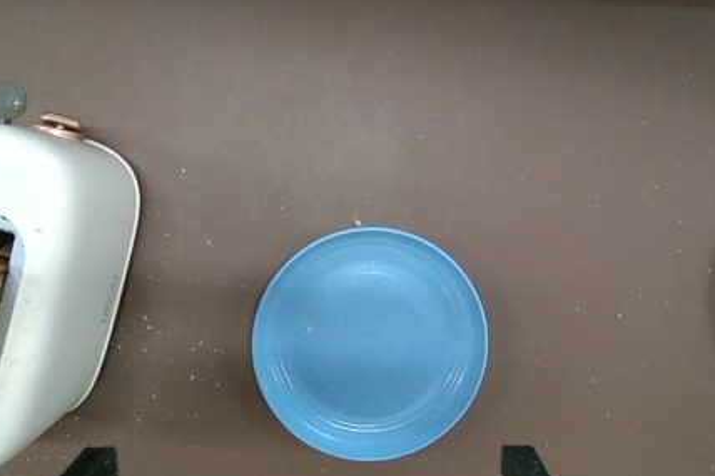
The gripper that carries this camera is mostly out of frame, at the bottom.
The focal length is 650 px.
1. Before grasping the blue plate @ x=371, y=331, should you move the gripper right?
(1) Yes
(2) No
(1) Yes
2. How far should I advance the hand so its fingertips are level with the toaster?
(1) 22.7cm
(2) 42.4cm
(1) 22.7cm
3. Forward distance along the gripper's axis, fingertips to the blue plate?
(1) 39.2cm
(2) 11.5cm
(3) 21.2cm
(1) 39.2cm
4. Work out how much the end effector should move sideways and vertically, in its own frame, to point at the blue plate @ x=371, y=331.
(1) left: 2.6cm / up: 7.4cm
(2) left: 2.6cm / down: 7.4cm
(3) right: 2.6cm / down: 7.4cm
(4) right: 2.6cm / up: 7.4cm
(3) right: 2.6cm / down: 7.4cm
